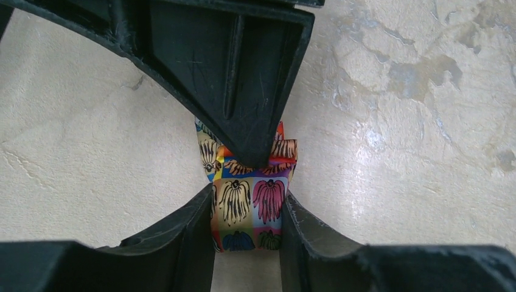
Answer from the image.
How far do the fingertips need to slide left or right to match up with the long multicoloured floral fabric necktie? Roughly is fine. The TCP must translate sideways to align with the long multicoloured floral fabric necktie, by 2mm right.
